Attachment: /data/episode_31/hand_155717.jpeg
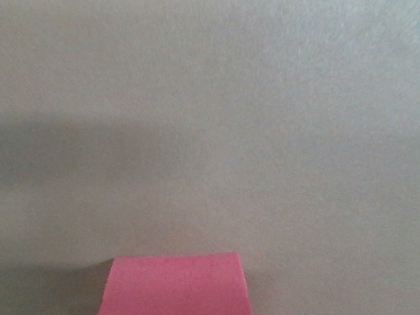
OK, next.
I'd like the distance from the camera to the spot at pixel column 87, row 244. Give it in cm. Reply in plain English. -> About 20.8 centimetres.
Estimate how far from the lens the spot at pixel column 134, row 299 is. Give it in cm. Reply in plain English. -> I'd estimate 17.2 centimetres.
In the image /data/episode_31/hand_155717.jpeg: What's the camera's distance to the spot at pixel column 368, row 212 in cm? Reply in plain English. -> 20.9 centimetres, roughly.
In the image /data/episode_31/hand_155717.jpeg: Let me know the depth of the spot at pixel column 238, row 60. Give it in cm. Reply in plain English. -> Estimated at 19.2 centimetres.
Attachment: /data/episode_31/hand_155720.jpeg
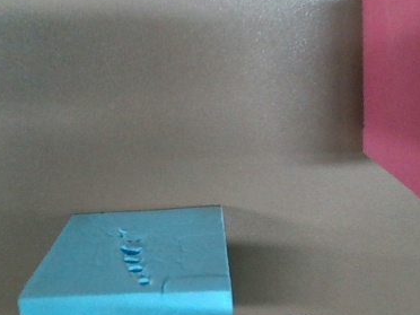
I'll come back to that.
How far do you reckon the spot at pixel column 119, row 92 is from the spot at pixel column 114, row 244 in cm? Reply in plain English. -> Roughly 5.6 centimetres in a straight line.
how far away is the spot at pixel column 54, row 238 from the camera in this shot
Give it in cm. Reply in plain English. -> The spot at pixel column 54, row 238 sits about 17.9 centimetres away.
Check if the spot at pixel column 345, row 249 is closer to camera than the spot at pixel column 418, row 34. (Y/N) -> N
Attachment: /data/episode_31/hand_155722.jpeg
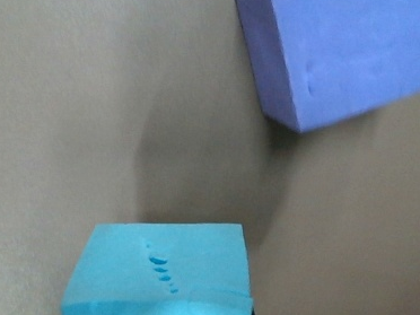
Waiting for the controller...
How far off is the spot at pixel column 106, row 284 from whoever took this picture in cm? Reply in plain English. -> I'd say 13.5 centimetres.
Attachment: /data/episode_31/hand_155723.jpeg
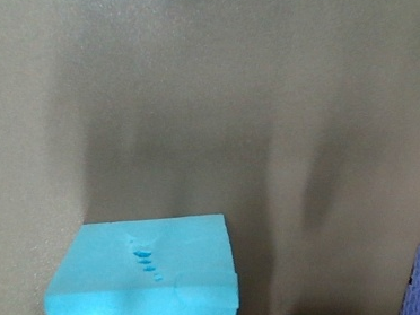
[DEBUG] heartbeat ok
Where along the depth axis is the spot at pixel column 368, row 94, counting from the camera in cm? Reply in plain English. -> 18.0 centimetres from the camera.
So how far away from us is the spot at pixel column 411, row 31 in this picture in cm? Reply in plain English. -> It's about 17.6 centimetres away.
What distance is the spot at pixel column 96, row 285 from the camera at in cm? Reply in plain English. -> 12.8 centimetres, roughly.
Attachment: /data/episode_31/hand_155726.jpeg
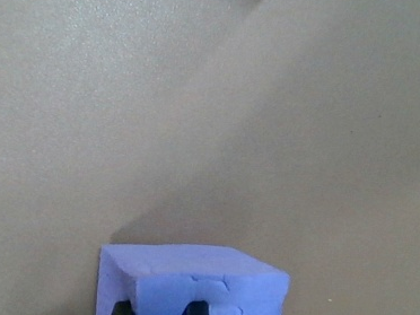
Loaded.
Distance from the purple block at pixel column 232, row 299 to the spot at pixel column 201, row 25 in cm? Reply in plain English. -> Around 12.3 centimetres.
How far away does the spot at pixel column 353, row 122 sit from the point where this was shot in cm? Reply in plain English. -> 22.7 centimetres.
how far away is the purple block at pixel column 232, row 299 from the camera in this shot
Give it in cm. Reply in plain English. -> It's roughly 16.3 centimetres from the lens.
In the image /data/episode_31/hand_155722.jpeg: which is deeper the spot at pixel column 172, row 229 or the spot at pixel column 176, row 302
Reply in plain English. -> Farther: the spot at pixel column 172, row 229
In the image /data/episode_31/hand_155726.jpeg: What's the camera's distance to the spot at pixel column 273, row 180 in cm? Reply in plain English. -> 21.9 centimetres.
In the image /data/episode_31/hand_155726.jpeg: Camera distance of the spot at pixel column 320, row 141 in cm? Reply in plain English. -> Maybe 22.4 centimetres.
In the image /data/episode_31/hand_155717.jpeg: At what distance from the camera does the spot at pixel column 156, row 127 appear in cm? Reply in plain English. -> That's 19.7 centimetres.
